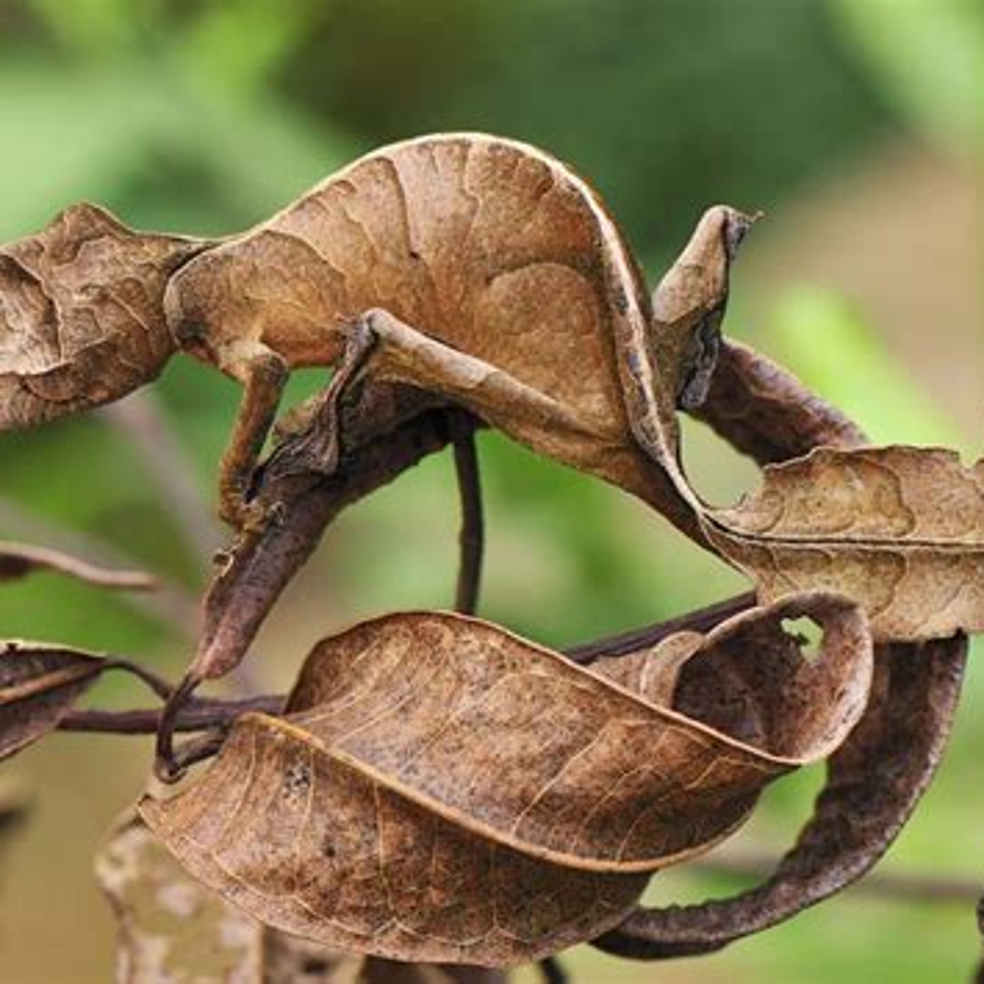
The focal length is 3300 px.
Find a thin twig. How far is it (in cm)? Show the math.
Pixel: (181, 724)
Edge pixels: (62, 727), (281, 705)
Size in the image = √((281 - 62)² + (727 - 705)²) = 220 px
Physical size ≈ 1.2 cm
Depth = focal length · physical size / size in the image = 3300 · 1.2 / 220 = 18.0 cm
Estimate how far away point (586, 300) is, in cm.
17.5
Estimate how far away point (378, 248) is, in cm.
17.7
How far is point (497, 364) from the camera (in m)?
0.18
